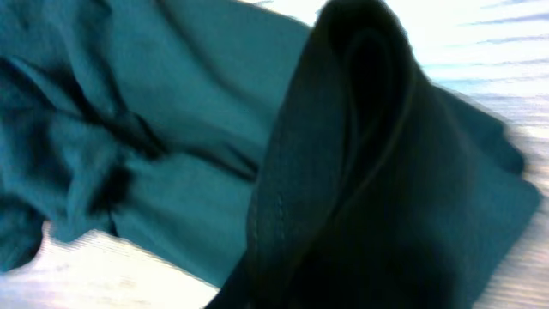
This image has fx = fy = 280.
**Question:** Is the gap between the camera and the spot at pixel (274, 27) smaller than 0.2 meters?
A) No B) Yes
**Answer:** B

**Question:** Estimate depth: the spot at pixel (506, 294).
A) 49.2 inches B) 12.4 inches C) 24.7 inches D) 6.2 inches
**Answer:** D

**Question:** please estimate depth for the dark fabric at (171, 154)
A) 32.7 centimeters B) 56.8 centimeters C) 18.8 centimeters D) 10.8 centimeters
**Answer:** C

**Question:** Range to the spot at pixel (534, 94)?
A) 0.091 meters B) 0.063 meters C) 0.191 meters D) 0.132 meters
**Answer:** D

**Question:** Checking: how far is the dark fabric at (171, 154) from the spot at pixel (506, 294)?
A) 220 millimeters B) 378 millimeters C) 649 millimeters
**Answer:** A

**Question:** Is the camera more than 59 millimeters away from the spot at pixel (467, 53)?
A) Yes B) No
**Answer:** A

